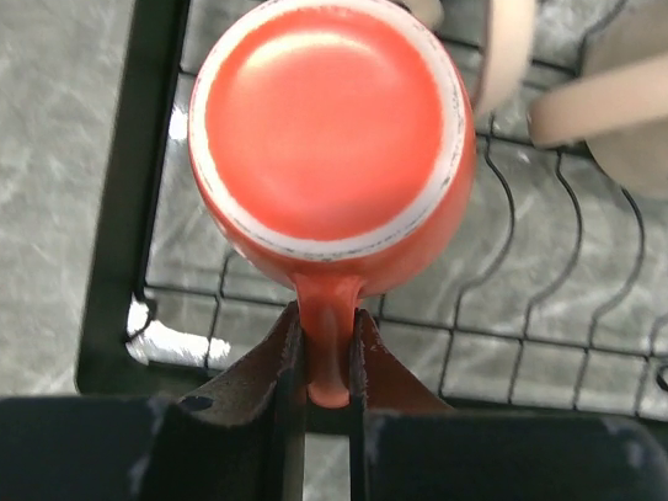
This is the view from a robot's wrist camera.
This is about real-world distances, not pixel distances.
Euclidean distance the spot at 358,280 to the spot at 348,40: 5.1 cm
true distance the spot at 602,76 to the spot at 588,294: 13.9 cm
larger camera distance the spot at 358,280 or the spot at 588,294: the spot at 588,294
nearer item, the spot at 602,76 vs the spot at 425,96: the spot at 425,96
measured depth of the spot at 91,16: 21.7 cm
